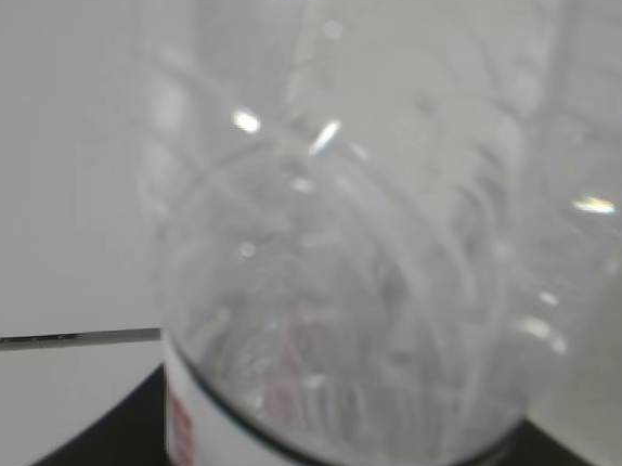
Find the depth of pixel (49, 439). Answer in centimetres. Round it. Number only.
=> 31
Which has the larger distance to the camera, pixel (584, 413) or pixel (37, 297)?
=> pixel (37, 297)
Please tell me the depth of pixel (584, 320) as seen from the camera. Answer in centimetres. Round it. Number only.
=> 23
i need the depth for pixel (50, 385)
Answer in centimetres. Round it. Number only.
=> 31
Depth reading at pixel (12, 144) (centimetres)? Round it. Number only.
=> 30
